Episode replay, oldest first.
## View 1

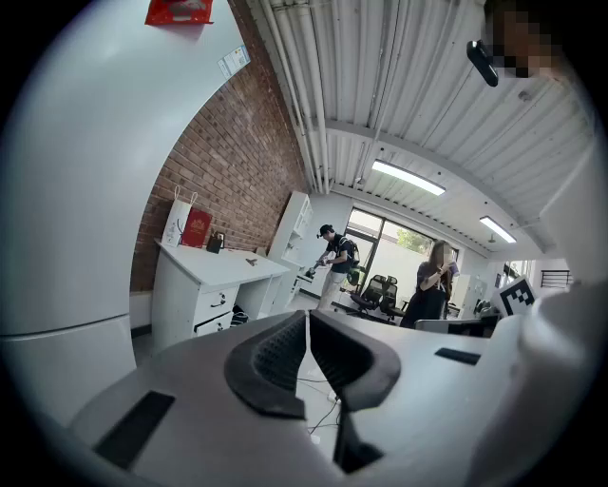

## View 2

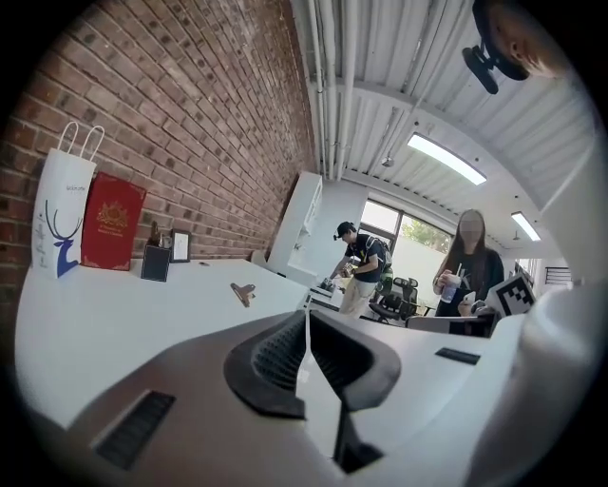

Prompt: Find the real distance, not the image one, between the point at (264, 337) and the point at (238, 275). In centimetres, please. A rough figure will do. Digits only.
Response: 76

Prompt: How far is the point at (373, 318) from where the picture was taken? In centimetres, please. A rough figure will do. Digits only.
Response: 249

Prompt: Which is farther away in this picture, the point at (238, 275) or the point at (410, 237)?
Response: point at (410, 237)

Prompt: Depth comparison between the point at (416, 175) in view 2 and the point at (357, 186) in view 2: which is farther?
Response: point at (357, 186) in view 2

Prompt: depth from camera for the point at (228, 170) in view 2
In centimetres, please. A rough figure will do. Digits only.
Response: 72

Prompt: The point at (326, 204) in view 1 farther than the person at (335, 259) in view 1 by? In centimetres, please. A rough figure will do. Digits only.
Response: 143

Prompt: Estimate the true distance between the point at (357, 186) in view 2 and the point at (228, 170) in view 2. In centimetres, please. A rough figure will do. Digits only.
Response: 272

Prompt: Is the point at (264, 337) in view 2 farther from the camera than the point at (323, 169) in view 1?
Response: Nope

